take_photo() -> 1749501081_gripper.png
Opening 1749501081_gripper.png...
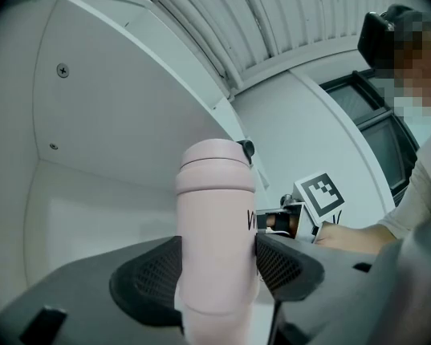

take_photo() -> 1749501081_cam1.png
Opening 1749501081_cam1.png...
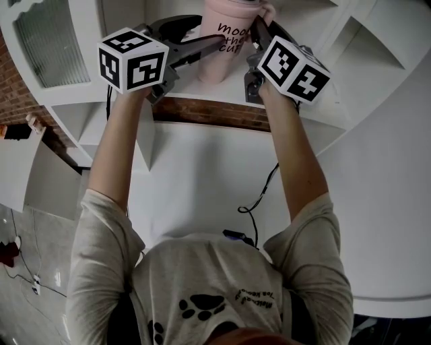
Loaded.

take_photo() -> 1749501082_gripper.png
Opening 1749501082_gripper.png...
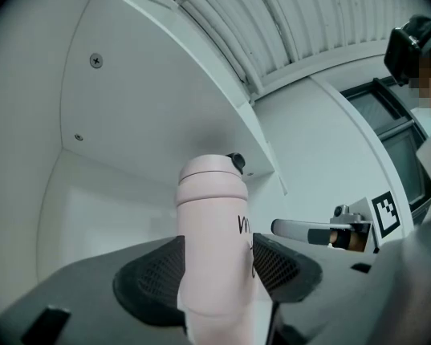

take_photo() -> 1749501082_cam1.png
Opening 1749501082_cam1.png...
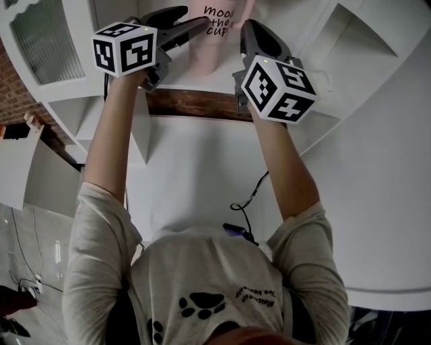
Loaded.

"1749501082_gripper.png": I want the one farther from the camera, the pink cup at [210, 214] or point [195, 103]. I'd go with point [195, 103].
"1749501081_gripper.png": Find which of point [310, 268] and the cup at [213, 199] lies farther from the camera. The more distant is the cup at [213, 199].
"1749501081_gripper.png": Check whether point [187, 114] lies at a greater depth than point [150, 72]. yes
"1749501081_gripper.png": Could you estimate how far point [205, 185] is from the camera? Estimated at 8.4 centimetres.
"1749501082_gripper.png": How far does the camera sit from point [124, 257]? It's roughly 4.4 centimetres from the lens.
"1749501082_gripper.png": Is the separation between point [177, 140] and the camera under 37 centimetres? yes
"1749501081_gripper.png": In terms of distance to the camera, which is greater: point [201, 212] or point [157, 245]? Point [201, 212], I'd say.
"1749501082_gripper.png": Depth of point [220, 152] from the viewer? About 20.4 centimetres.
